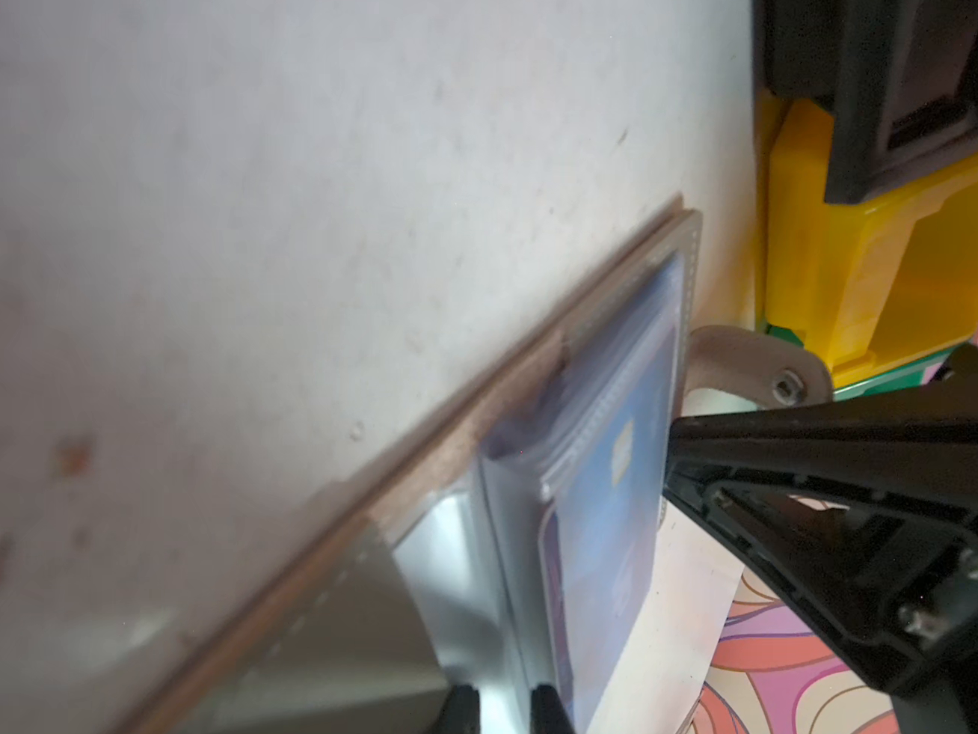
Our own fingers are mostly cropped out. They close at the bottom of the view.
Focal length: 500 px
Horizontally, the yellow bin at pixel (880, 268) is offset from the gripper to the right.
The distance between the lens and the yellow bin is 160 mm.
In the camera picture, the vertical way to aim at the yellow bin is up.
